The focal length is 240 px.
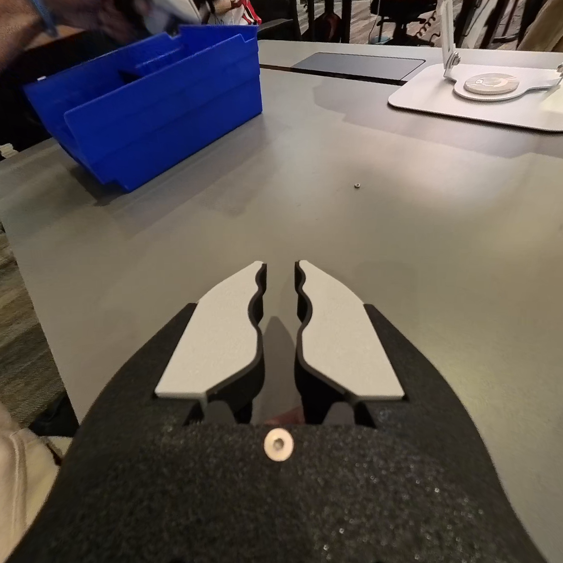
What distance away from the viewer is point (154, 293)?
0.730 feet

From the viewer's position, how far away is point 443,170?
0.845ft

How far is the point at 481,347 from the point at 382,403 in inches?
5.56

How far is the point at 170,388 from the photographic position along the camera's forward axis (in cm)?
6.4

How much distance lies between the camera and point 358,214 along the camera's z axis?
0.788 ft

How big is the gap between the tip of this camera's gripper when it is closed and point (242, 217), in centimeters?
14.3

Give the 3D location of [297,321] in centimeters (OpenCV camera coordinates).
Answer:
(1.3, 3.1, 18.5)

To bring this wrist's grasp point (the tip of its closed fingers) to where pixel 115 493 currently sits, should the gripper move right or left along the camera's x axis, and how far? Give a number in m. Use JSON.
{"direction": "left", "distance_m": 0.029}

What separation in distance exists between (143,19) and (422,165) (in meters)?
0.409

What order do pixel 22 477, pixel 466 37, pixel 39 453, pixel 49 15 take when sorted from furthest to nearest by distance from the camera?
pixel 466 37 → pixel 49 15 → pixel 39 453 → pixel 22 477

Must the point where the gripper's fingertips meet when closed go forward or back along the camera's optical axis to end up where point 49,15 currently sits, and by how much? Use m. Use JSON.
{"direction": "forward", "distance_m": 0.164}

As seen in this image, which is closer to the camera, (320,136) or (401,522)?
(401,522)

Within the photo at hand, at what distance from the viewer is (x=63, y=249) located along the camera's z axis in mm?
281

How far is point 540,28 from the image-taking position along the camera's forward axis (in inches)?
34.97

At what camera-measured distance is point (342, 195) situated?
26.0 cm

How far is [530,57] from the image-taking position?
37.2 cm

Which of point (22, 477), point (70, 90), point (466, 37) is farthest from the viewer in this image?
point (466, 37)

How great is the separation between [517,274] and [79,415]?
341mm

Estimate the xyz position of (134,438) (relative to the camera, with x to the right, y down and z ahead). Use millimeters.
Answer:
(-33, 36, 53)

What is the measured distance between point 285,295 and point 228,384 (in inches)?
5.39

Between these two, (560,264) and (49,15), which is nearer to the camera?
(560,264)

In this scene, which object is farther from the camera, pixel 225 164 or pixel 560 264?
pixel 225 164

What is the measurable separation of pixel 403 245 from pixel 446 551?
206 mm

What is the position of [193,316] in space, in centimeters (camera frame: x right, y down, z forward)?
(-3.2, 1.3, 8.7)

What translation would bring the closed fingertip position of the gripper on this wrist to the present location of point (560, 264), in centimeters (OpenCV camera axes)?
(21.1, -0.3, 3.5)

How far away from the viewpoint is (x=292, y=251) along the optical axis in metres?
0.226

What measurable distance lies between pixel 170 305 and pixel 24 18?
0.429 meters
